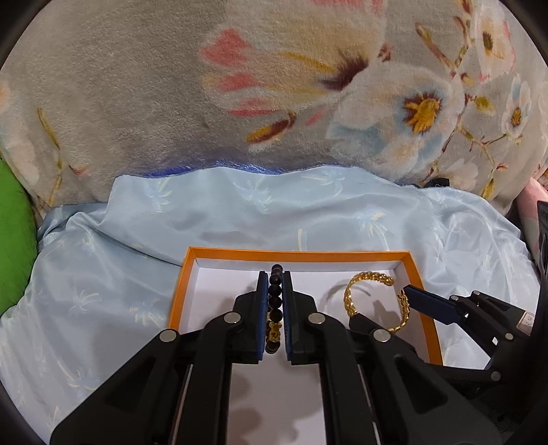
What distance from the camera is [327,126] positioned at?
21.6 cm

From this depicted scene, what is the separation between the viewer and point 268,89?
0.17 meters

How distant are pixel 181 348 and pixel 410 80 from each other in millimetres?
298

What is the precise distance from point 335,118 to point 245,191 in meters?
0.13

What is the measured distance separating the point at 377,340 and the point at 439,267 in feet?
0.66

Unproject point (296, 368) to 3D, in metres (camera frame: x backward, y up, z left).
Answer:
(-0.136, -0.115, -0.018)

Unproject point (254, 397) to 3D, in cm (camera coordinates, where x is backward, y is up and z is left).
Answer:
(-11.5, -12.9, 1.4)

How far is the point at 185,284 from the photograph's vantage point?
15.1 centimetres

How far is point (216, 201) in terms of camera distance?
0.659ft

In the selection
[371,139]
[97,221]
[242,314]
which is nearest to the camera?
[242,314]

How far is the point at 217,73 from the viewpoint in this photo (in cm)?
15.2

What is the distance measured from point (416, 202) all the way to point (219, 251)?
23.4 cm

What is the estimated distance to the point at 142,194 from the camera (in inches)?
7.54

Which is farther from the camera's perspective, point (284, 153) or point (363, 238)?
point (284, 153)

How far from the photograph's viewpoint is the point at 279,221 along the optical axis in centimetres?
20.2

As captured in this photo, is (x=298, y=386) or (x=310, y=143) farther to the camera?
(x=310, y=143)

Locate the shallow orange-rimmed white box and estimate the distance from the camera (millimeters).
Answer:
(421, 329), 143 millimeters

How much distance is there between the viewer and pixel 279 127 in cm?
20.9
